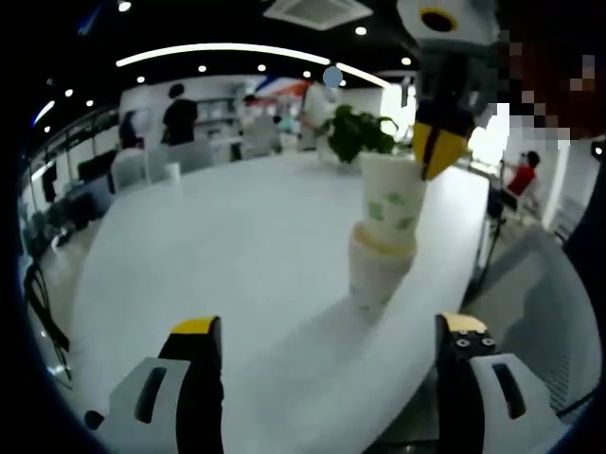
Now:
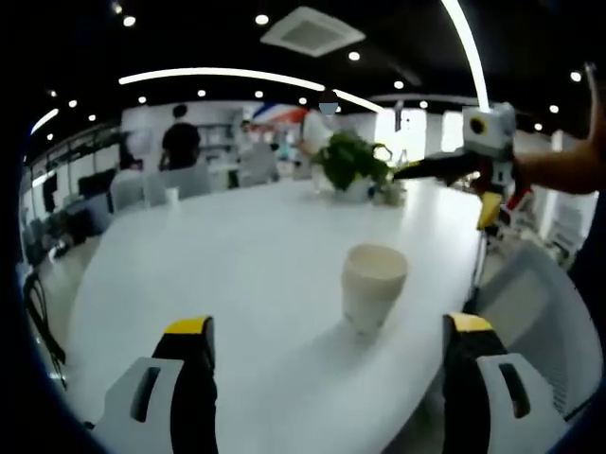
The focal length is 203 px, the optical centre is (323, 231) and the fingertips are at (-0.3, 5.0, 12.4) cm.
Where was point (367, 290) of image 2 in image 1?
[373, 267]
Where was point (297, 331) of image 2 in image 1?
[302, 307]
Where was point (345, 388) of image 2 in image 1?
[349, 368]
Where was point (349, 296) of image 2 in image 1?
[355, 270]
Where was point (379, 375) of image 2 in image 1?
[383, 356]
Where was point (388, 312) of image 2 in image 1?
[394, 290]
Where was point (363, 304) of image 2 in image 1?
[369, 280]
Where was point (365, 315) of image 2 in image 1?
[371, 292]
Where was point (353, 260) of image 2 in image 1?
[359, 236]
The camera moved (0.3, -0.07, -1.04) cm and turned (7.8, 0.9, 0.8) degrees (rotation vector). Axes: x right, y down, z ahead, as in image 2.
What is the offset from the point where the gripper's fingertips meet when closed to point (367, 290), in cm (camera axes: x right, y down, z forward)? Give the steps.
Same point in image 1: (373, 267)
Lens distortion: small
With the camera's turn undone = (373, 267) rotated by (-7.8, -0.9, -0.8) degrees = (372, 295)
Shift in x = 372 − 367 = 5 px, too small to triangulate
Depth by eye ≈ 18.5 cm
Right of the camera ≈ 4.3 cm
Down from the camera ≈ 5.7 cm
From the fingertips = (right, down, depth) − fingertips = (4.3, 5.7, 18.5) − (-0.3, 5.0, 12.4) = (4.6, 0.7, 6.1) cm
Between the fingers? no
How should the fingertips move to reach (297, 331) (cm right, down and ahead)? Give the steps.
Same point in image 1: (302, 307)
Lens distortion: too large to triangulate
Depth by eye ≈ 24.6 cm
Right of the camera ≈ -3.4 cm
Down from the camera ≈ 13.3 cm
From the fingertips = (right, down, depth) − fingertips = (-3.4, 13.3, 24.6) − (-0.3, 5.0, 12.4) = (-3.1, 8.3, 12.2) cm
Between the fingers? no
